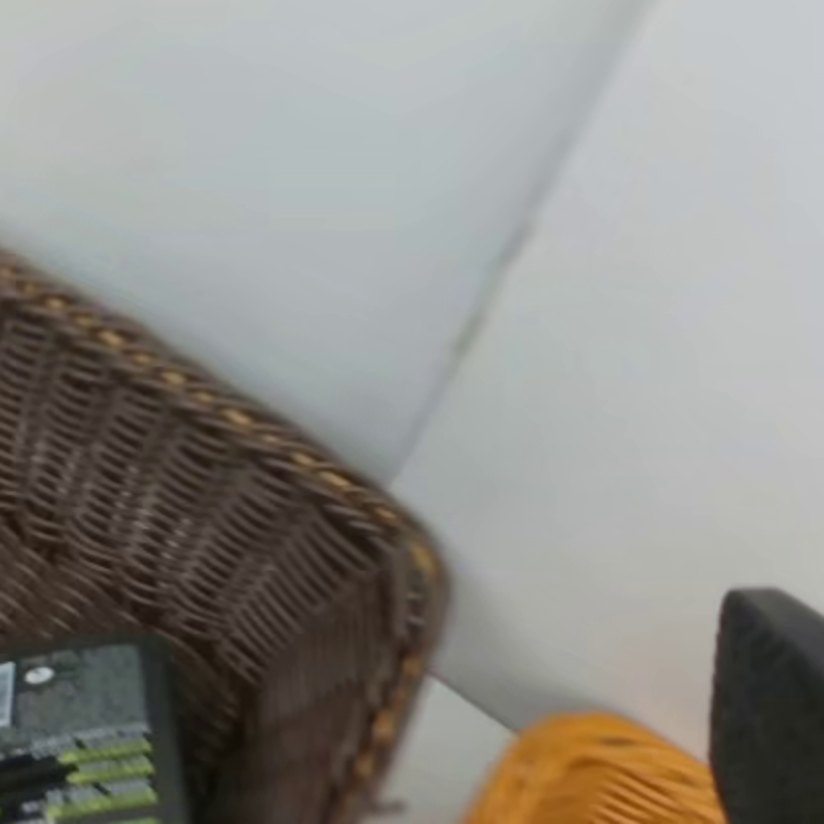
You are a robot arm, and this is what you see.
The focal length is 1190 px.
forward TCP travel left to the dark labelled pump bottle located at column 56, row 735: 17.5 centimetres
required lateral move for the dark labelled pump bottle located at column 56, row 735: Left
